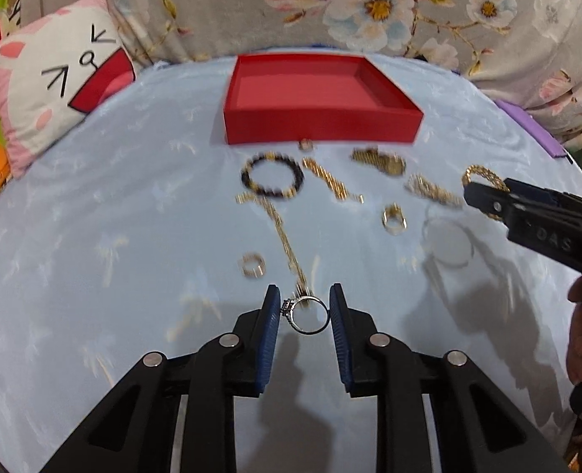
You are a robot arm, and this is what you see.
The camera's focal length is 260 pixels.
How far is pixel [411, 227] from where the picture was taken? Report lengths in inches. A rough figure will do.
8 in
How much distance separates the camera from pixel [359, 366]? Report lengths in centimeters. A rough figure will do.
7 cm
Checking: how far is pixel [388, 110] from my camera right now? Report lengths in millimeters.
258 mm
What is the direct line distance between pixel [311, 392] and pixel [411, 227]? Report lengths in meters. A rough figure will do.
0.16 m
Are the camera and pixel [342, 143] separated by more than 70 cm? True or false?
false
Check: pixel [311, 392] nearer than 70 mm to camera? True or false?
false
